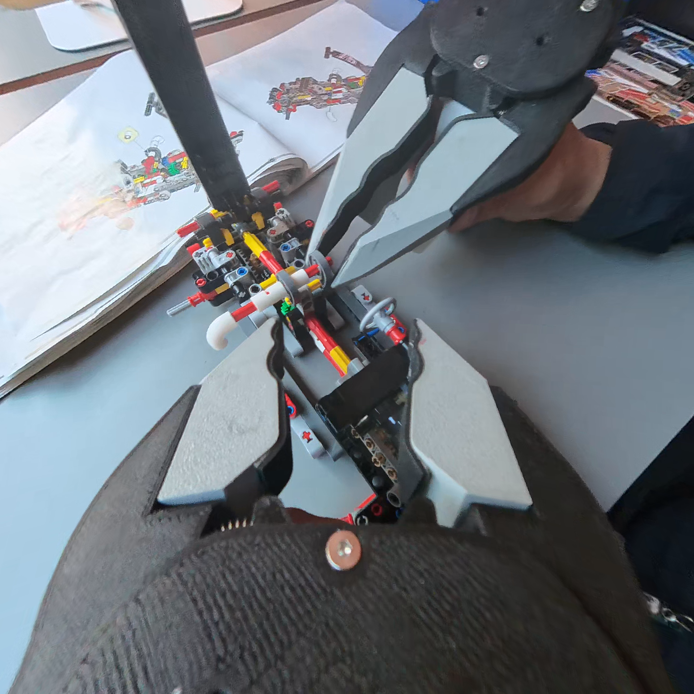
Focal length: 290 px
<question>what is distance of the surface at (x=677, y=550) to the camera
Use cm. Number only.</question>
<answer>19</answer>
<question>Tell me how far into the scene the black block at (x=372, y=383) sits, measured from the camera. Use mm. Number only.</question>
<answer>138</answer>
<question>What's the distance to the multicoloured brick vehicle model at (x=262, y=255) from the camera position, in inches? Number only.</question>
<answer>7</answer>
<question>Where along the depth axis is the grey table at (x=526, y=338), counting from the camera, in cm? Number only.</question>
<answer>20</answer>
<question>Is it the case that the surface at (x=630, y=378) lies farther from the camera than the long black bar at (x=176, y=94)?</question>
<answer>Yes</answer>
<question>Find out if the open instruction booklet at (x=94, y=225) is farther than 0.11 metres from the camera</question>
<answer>Yes</answer>
